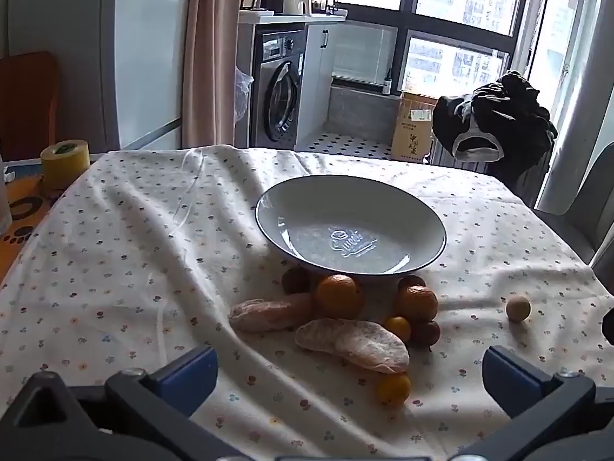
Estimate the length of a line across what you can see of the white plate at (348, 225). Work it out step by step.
Physical span ≈ 20.3 cm
Edge pixels: (256, 210), (445, 240)
Span in pixels = sqrt((445 - 256)^2 + (240 - 210)^2) = 191 px
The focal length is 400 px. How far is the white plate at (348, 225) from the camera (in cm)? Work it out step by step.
Depth = focal length * physical span / span in pixels = 400 * 20.3 / 191 = 42.5 cm
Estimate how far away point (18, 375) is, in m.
0.226
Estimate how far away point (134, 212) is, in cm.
42.8
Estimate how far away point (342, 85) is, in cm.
278.4
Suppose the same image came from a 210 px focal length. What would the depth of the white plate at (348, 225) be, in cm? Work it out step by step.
Depth = focal length * physical span / span in pixels = 210 * 20.3 / 191 = 22.3 cm
